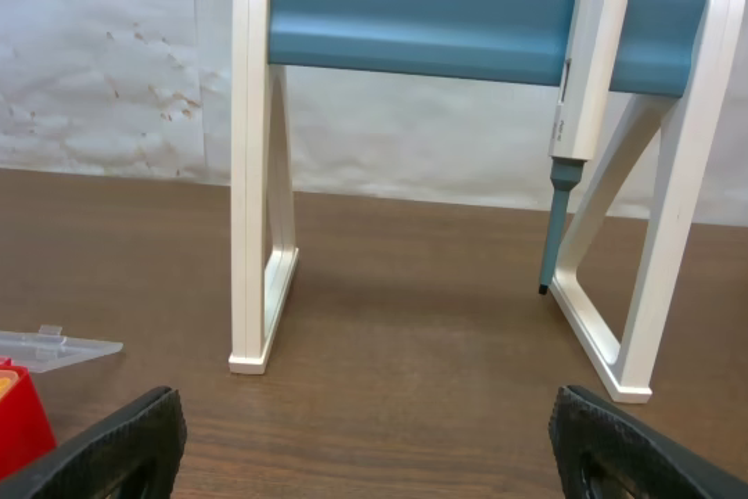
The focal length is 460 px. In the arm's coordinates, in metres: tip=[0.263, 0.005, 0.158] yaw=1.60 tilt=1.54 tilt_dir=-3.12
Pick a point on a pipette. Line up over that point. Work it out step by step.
Pipette: at (578, 125)
Spot straight below the gripper: below the image
Offset right in the image ≈ 0.119 m
Offset up in the image ≈ 0.197 m
Image right, in the arm's axes = (cos(yaw), sin(yaw)) = (cos(1.60), sin(1.60)) = (-0.029, 1.000)
Image up, in the arm's axes = (-sin(yaw), cos(yaw)) = (-1.000, -0.029)
Move = offset right × image right + offset up × image up = 0.119 × (-0.029, 1.000) + 0.197 × (-1.000, -0.029) = (-0.200, 0.113) m
Goal = tip + move = (0.263, 0.005) + (-0.200, 0.113) = (0.063, 0.118) m
Distance to move = √((-0.200)² + 0.113²) = 0.230 m
Lined up before the move (within 0.02 m)? 0.230 ≥ 0.02, so no
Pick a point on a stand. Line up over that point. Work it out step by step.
Stand: at (412, 35)
Spot straight below the gripper: below the image
Offset right in the image ≈ 0.019 m
Offset up in the image ≈ 0.234 m
Image right, in the arm's axes = (cos(yaw), sin(yaw)) = (cos(1.60), sin(1.60)) = (-0.029, 1.000)
Image up, in the arm's axes = (-sin(yaw), cos(yaw)) = (-1.000, -0.029)
Move = offset right × image right + offset up × image up = 0.019 × (-0.029, 1.000) + 0.234 × (-1.000, -0.029) = (-0.235, 0.012) m
Goal = tip + move = (0.263, 0.005) + (-0.235, 0.012) = (0.028, 0.017) m
Distance to move = √((-0.235)² + 0.012²) = 0.235 m
Lined up before the move (within 0.02 m)? 0.235 ≥ 0.02, so no
